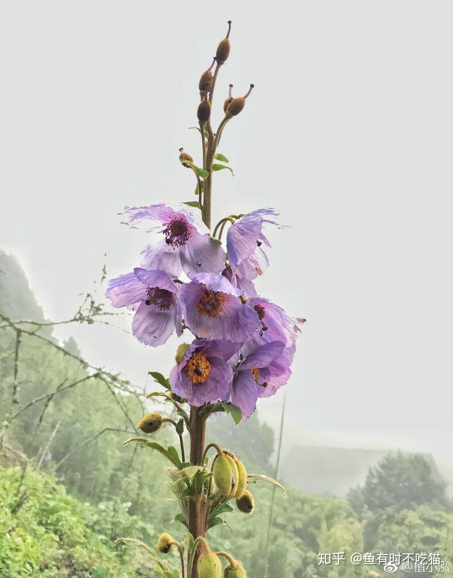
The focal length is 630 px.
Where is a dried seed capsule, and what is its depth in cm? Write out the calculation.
Location: (224, 47)
Opposite edges: (220, 63), (230, 20)
Apparent size = √((230 − 220)² + (63 − 20)²) = 44 px
Actual size ≈ 3.3 cm
Distance from the camera = focal length × actual size ÷ apparent size = 630 × 3.3 ÷ 44 = 47.2 cm
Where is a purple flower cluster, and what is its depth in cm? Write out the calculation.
Location: (210, 306)
Opposite edges: (154, 206), (258, 396)
Apparent size = √((258 − 154)² + (396 − 206)²) = 217 px
Actual size ≈ 14.6 cm
Distance from the camera = focal length × actual size ÷ apparent size = 630 × 14.6 ÷ 217 = 42.4 cm
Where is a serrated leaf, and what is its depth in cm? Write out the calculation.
Location: (263, 479)
Opposite edges: (247, 474), (284, 488)
Apparent size = √((284 − 247)² + (488 − 474)²) = 40 px
Actual size ≈ 2.8 cm
Distance from the camera = focal length × actual size ÷ apparent size = 630 × 2.8 ÷ 40 = 44.1 cm
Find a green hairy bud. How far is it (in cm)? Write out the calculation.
Location: (241, 478)
Opposite edges: (239, 459), (240, 496)
Apparent size = √((240 − 239)² + (496 − 459)²) = 37 px
Actual size ≈ 2.4 cm
Distance from the camera = focal length × actual size ÷ apparent size = 630 × 2.4 ÷ 37 = 40.9 cm
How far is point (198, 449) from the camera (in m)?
0.43
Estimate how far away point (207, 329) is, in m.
0.40
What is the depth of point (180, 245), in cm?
42.5
